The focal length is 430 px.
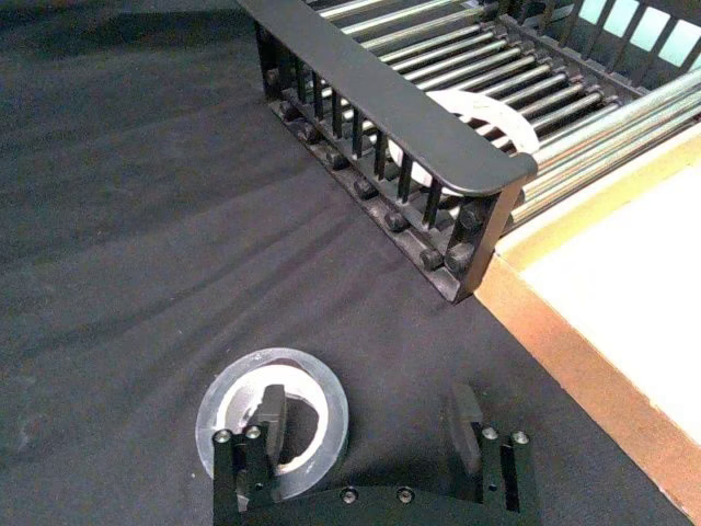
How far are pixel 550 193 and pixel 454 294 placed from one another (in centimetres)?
6.6

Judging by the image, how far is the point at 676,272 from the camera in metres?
0.23

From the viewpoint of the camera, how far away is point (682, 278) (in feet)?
0.76

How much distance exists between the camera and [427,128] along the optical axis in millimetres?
172

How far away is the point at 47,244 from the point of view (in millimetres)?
248

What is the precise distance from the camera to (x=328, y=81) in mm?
192

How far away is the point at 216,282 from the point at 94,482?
0.10 metres

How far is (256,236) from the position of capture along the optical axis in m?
0.25

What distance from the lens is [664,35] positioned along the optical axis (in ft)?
0.93

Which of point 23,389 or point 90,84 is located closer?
point 23,389

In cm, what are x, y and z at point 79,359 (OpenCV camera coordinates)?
(-13.2, 4.4, 20.6)

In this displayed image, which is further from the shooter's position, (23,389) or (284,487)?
(23,389)

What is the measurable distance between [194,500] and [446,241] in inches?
6.29

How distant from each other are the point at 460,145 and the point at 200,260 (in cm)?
15.3

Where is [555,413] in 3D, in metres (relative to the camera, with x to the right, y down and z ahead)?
(0.090, 0.064, 0.190)

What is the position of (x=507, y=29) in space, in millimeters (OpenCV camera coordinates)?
(137, -212, 378)

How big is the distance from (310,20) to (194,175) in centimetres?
12.1

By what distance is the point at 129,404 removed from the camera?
193 millimetres

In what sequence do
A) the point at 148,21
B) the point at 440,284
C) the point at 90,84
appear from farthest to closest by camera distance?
1. the point at 148,21
2. the point at 90,84
3. the point at 440,284

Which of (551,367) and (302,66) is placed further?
(302,66)

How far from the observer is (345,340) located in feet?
0.69

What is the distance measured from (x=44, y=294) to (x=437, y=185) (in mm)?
213

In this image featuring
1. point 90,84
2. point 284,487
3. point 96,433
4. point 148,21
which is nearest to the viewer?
point 284,487
